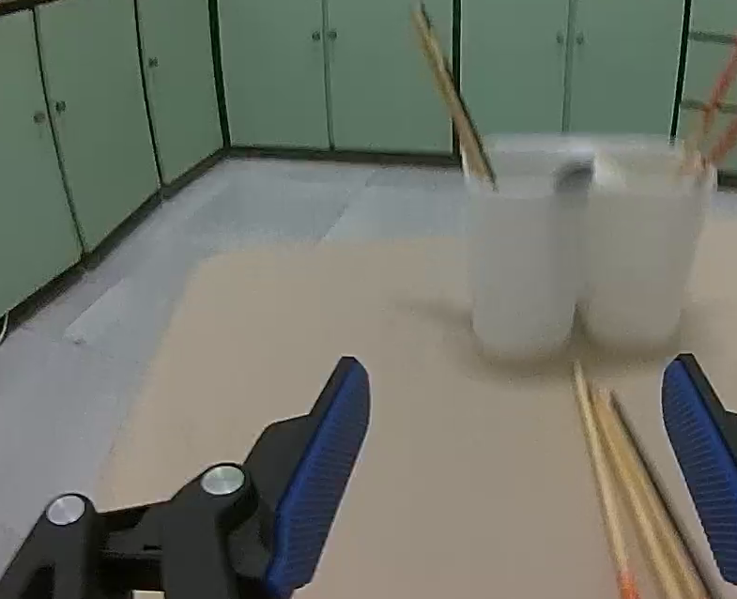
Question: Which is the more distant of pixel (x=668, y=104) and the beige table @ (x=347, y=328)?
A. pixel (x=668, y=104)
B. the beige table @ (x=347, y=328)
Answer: A. pixel (x=668, y=104)

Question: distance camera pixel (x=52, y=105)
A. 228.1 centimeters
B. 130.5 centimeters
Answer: B. 130.5 centimeters

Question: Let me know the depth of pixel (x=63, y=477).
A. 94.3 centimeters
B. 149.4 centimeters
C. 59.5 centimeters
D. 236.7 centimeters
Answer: A. 94.3 centimeters

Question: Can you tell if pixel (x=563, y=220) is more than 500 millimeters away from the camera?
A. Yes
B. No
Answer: B. No

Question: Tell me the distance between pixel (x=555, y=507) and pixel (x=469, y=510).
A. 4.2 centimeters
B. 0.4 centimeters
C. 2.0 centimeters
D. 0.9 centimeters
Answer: A. 4.2 centimeters

